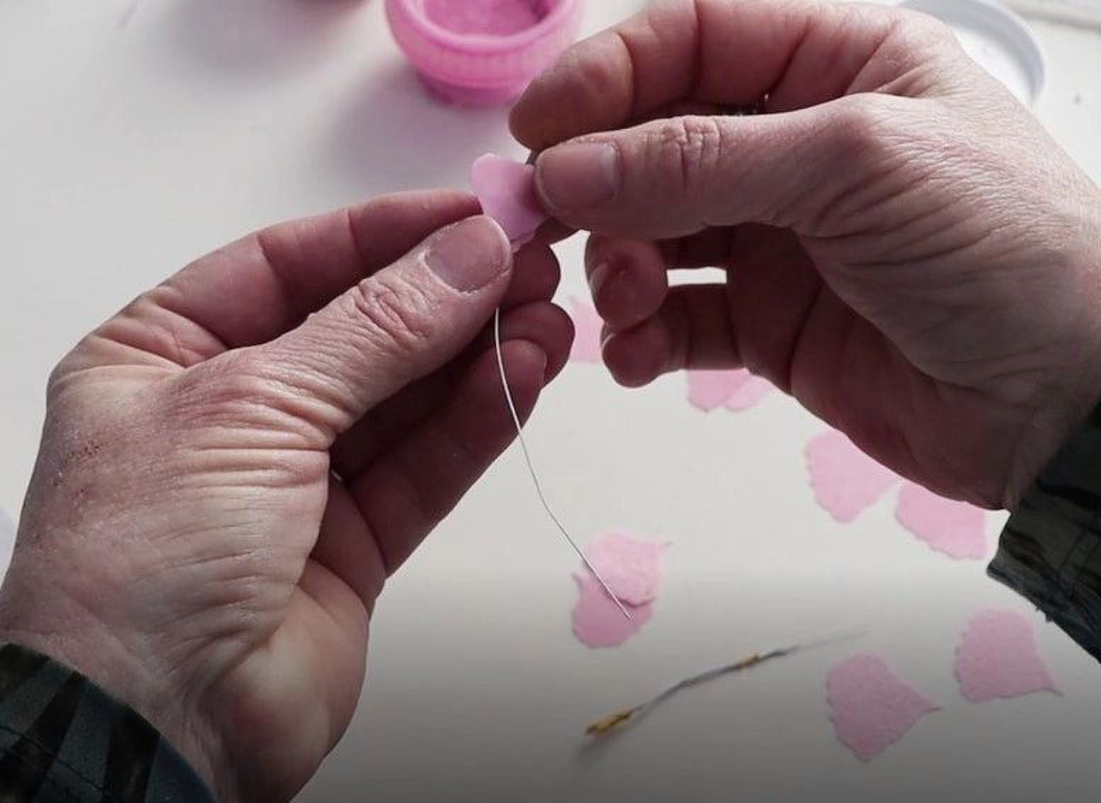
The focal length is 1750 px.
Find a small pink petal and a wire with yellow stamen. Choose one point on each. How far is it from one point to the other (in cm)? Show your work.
Small pink petal: pixel (872, 705), depth ≈ 39.4 cm
Wire with yellow stamen: pixel (704, 679), depth ≈ 39.5 cm
Offset across the image ≈ 3.8 cm
Depth offset = 39.5 - 39.4 = 0.1 cm
Total distance = sqrt(offset across the image^2 + depth offset^2) = sqrt(3.8^2 + 0.1^2) = 3.8 cm
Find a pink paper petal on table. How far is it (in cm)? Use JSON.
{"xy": [1001, 659], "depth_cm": 40.2}
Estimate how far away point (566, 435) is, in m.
0.42
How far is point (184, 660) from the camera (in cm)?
32.5
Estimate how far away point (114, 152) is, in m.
0.46
